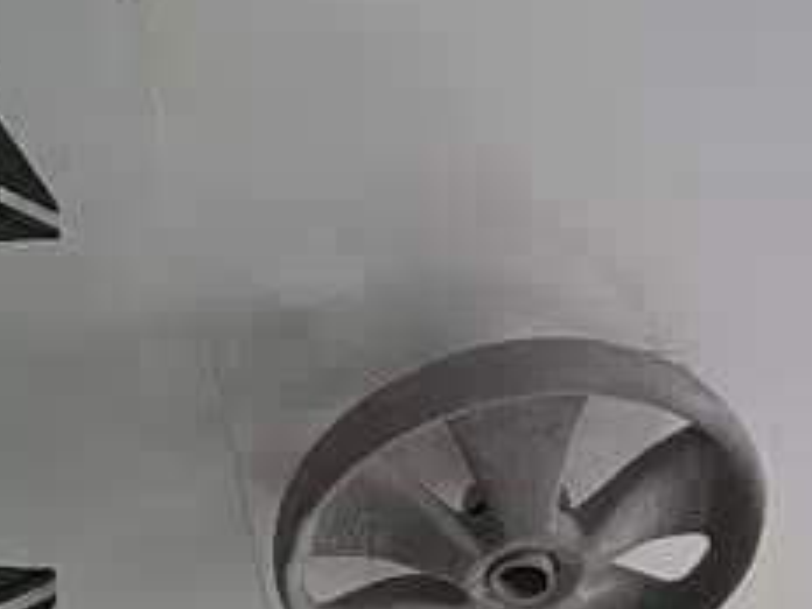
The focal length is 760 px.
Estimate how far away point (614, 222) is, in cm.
42.1
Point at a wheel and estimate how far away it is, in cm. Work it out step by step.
Location: (523, 463)
Endpoints: (278, 521), (761, 521)
Size in pixels = 761 - 278 = 483 px
Actual size ≈ 26.6 cm
Distance from the camera = focal length * actual size / size in pixels = 760 * 26.6 / 483 = 41.9 cm
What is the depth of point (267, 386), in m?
0.511
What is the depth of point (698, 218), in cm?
41.7
